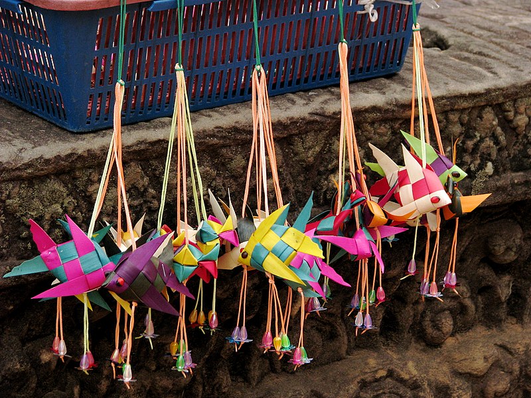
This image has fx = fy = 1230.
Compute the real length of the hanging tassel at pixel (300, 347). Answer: Around 0.08 metres
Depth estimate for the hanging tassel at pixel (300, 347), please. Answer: Around 1.22 metres
